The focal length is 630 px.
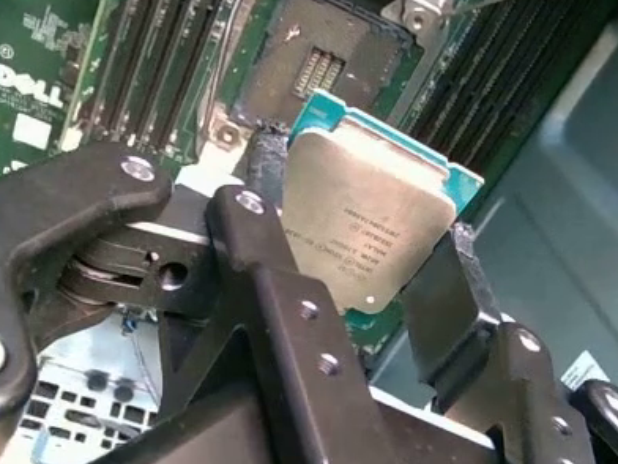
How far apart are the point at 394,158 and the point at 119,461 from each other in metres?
0.100

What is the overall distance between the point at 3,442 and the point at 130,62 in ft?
0.636

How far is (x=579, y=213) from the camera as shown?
21.8cm

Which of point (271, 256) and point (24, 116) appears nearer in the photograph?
point (271, 256)

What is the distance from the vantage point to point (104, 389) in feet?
1.101

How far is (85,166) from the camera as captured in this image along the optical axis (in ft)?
0.321

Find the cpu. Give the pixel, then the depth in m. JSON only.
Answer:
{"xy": [369, 217], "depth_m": 0.146}

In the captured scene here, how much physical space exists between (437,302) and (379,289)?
2.0 cm

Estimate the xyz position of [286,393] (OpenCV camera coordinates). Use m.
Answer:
(-0.003, 0.019, 0.072)

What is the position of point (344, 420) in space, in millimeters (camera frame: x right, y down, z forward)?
(4, 22, 71)

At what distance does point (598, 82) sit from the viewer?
242 mm

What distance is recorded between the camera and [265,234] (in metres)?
0.103

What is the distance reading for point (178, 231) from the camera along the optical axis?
0.338 ft

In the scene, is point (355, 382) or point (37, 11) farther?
point (37, 11)

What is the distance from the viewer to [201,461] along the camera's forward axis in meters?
0.065

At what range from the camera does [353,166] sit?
0.141 m

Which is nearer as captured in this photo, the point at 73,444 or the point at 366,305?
the point at 366,305
